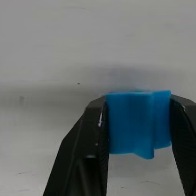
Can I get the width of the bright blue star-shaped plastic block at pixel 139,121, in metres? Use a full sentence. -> The bright blue star-shaped plastic block at pixel 139,121 has a width of 0.029 m.
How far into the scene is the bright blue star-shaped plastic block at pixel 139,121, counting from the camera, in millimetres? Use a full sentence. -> The depth of the bright blue star-shaped plastic block at pixel 139,121 is 82 mm.
